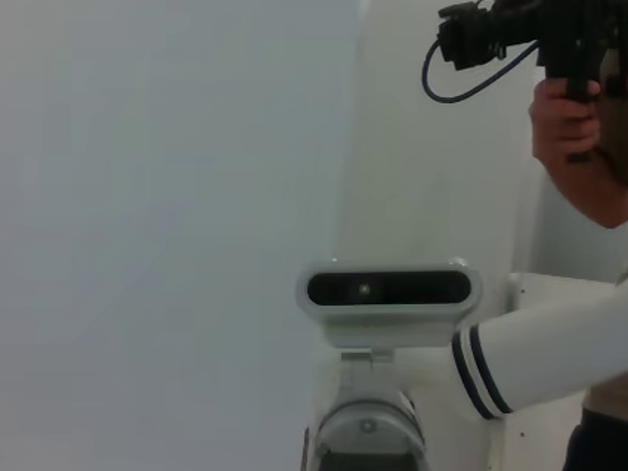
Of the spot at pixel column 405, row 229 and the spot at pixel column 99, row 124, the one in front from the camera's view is the spot at pixel column 99, row 124.
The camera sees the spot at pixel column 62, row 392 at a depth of 0.784 meters.
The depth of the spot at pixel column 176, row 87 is 0.786 meters.
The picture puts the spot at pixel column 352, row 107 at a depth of 0.784 meters.
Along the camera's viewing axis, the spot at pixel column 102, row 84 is 0.787 meters out.
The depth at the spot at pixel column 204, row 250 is 0.782 meters.
